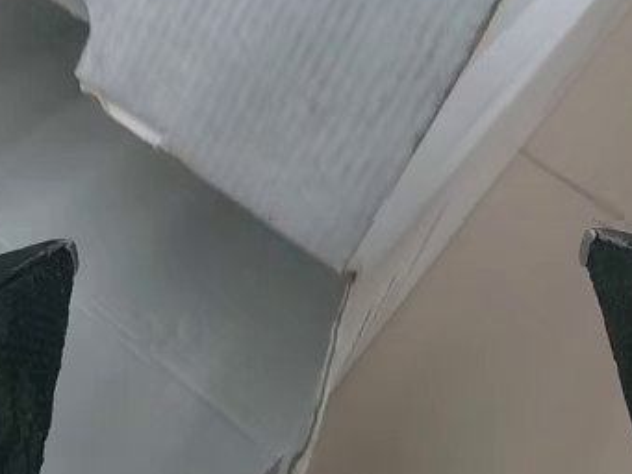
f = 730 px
Question: Which one is more in the foreground, pixel x=23, y=200 or pixel x=147, y=128?
Answer: pixel x=147, y=128

Question: pixel x=442, y=332 further than 9.3 cm from cam
Answer yes or no.
Answer: yes

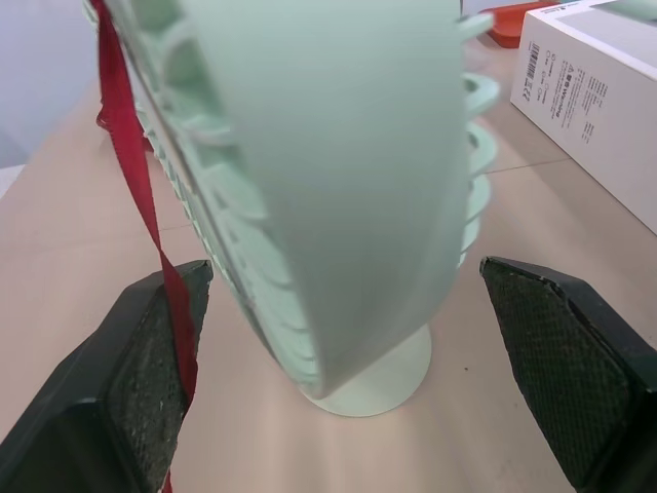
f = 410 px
Question: Which one is more in the foreground, pixel x=582, y=236 or pixel x=368, y=448?
Answer: pixel x=368, y=448

Question: pixel x=605, y=118 further than 39 cm from cam
Answer yes or no.
Answer: no

